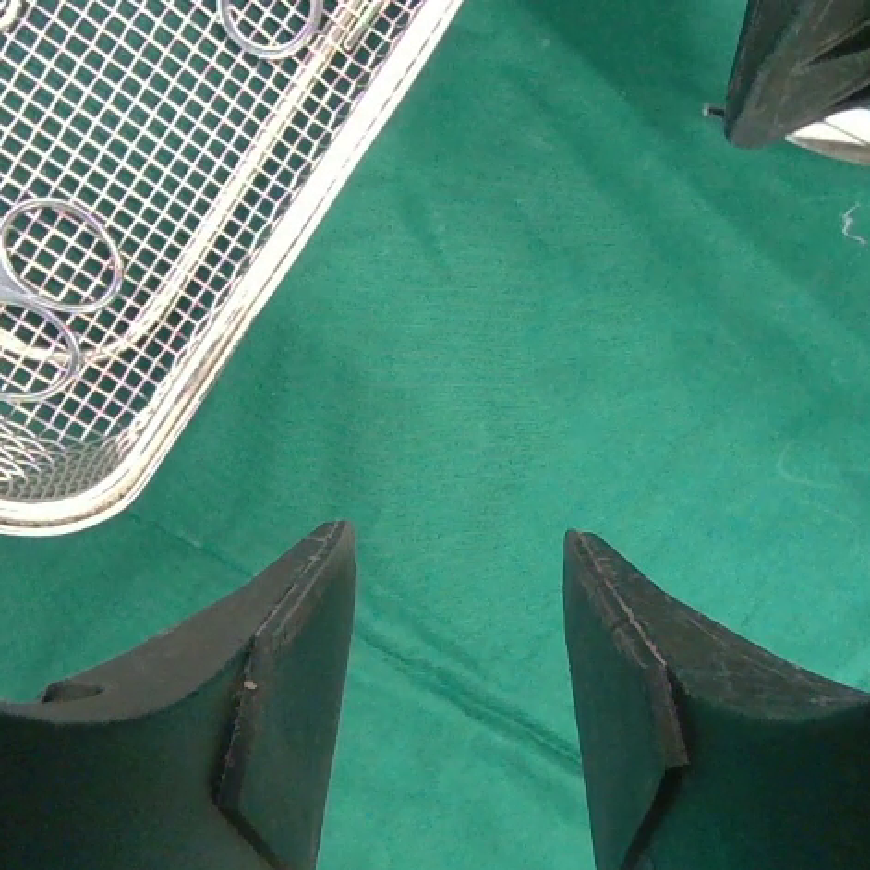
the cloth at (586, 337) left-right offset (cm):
right by 4
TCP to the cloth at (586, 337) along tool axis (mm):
113
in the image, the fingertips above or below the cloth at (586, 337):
below
